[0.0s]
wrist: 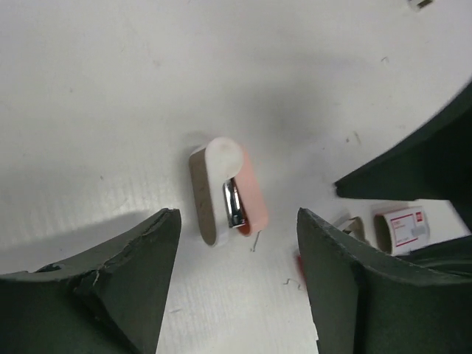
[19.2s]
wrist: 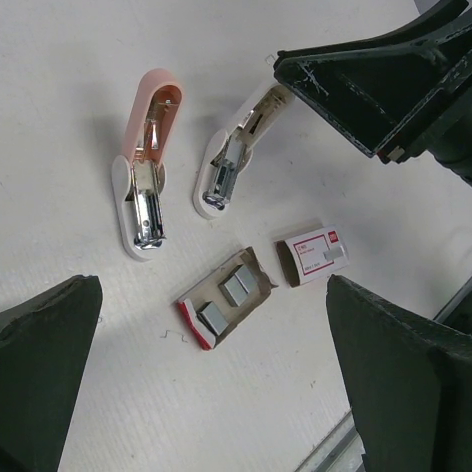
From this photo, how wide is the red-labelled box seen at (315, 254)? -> 39 millimeters
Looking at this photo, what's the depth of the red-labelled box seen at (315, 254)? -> 324 millimeters
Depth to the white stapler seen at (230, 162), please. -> 289 millimeters
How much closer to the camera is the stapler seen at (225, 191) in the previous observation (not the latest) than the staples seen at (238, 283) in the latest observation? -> 104 millimeters
